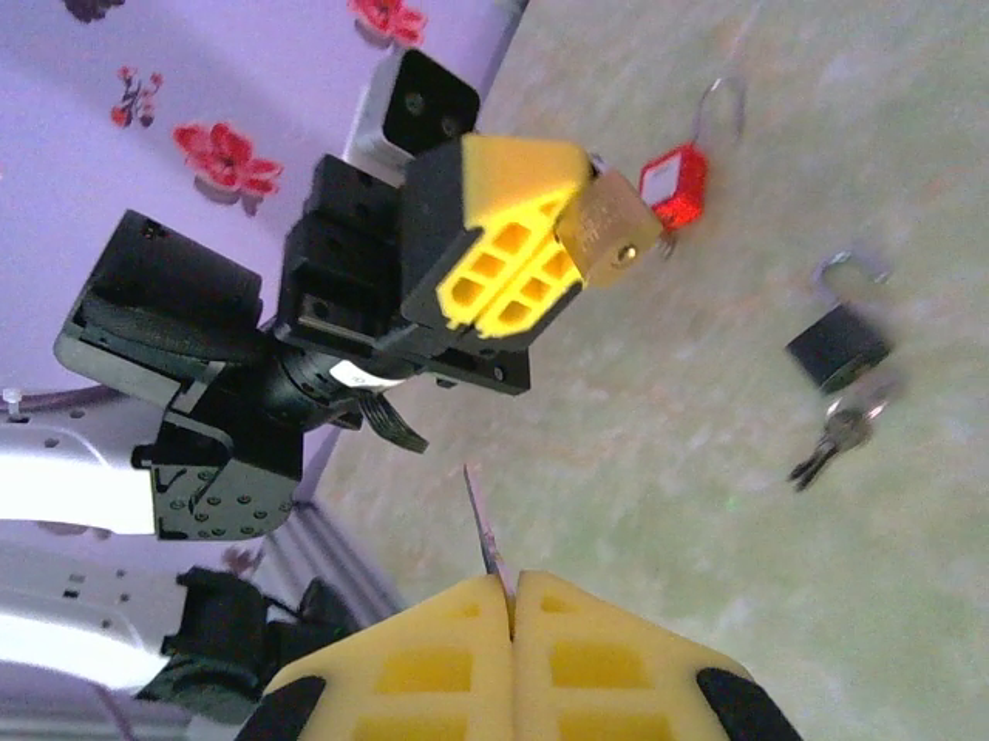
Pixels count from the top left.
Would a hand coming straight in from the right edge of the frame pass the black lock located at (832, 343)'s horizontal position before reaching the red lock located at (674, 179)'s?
Yes.
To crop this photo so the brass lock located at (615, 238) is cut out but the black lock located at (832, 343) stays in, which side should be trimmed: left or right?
Left.
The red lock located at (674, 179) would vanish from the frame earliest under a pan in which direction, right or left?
Left.
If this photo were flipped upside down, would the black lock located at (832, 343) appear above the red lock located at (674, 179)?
Yes.
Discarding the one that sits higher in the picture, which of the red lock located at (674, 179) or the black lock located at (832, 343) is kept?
The black lock.
